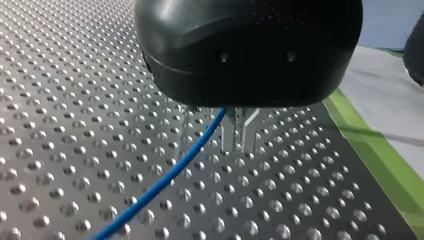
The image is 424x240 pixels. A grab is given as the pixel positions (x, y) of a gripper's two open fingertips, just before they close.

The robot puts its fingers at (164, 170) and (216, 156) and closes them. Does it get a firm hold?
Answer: Yes

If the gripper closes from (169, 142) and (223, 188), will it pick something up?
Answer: Yes

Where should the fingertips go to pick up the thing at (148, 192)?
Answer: [[178, 155], [204, 175]]

